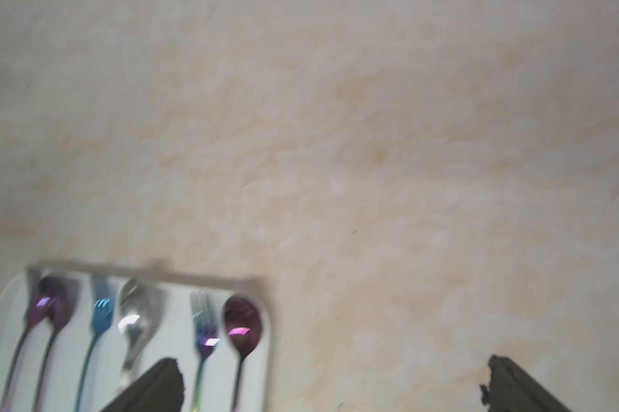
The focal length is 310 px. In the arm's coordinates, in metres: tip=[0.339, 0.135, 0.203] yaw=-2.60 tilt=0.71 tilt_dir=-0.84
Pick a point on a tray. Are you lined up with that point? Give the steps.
Tray: at (171, 309)
Where the gripper would land if lowered vertically: (379, 291)
Offset right in the image ~ -0.204 m
Offset up in the image ~ -0.019 m
Image right, in the arm's axes = (cos(yaw), sin(yaw)) = (cos(-2.60), sin(-2.60)) = (-0.857, -0.516)
Image up, in the arm's axes = (-sin(yaw), cos(yaw)) = (0.516, -0.857)
Move = offset right * image right + offset up * image up = -0.204 * (-0.857, -0.516) + (-0.019) * (0.516, -0.857) = (0.165, 0.122) m
Target = tip + move = (0.339, 0.135) + (0.165, 0.122) = (0.504, 0.257) m
Length of the move = sqrt(0.165**2 + 0.122**2) = 0.205 m
Lined up (within 0.02 m)? 0.205 >= 0.02, so no
